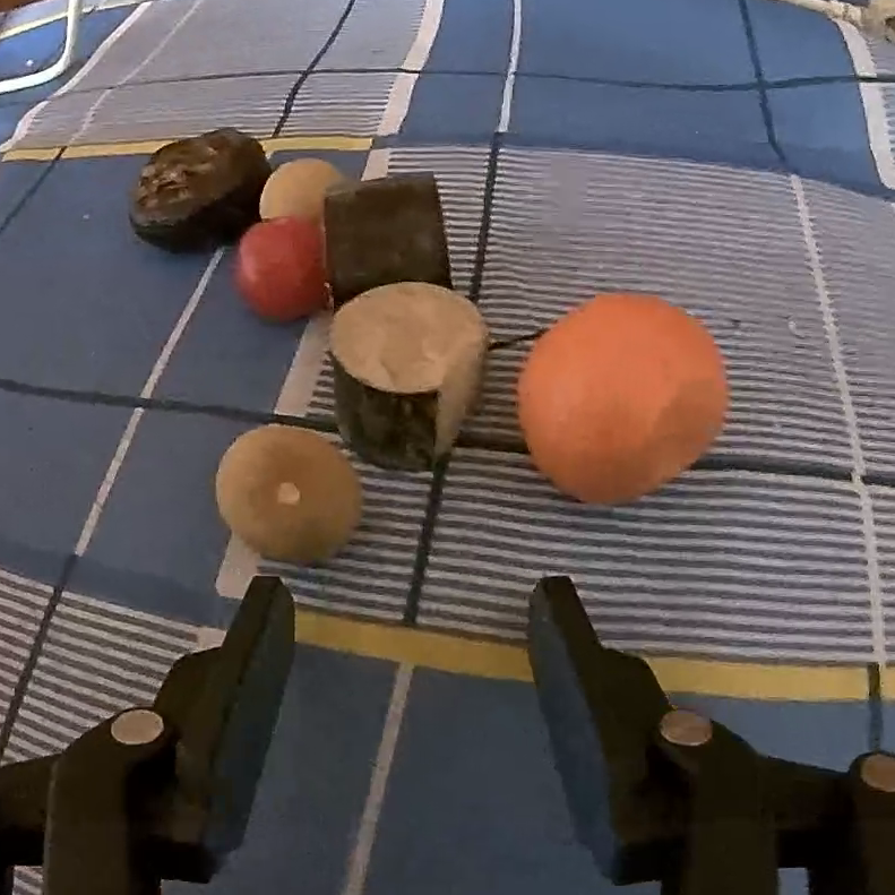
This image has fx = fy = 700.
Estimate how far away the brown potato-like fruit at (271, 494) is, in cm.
13.1
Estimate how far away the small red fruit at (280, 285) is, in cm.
17.0
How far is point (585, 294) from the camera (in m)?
0.168
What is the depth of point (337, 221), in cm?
14.8
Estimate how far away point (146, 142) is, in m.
0.234
